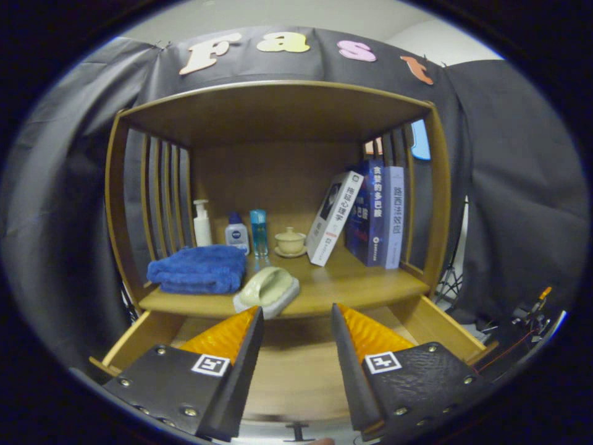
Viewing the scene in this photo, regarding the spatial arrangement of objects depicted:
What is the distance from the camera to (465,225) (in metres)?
0.881

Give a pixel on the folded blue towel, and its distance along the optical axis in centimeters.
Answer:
(199,270), 31.1 centimeters

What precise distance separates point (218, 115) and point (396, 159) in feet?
1.290

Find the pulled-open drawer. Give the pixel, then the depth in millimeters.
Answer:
[295, 371], 242 millimeters

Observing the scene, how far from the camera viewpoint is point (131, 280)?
0.800 ft

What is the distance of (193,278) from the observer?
11.82 inches

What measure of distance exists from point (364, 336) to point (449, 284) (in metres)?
1.348

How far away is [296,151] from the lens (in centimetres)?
58.3

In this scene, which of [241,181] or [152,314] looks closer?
[152,314]

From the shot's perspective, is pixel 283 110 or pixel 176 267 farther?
pixel 283 110

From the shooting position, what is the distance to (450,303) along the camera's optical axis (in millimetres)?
984

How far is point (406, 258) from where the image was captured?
38.7 centimetres

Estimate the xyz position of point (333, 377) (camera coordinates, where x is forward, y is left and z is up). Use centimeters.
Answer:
(22.1, -5.8, -27.7)

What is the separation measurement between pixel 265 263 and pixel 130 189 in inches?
23.98

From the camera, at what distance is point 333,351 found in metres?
0.287

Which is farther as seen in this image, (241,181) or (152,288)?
(241,181)

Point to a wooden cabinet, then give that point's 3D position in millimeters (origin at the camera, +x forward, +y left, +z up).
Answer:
(276, 111), at (340, 40, 250)

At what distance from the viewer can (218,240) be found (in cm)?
60.3

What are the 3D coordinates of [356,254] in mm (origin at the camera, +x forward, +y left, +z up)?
(501, -154, -93)

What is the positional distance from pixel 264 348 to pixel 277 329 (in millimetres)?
63

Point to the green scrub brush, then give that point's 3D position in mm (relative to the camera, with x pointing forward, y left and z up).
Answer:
[267,288], at (287, 44, -114)
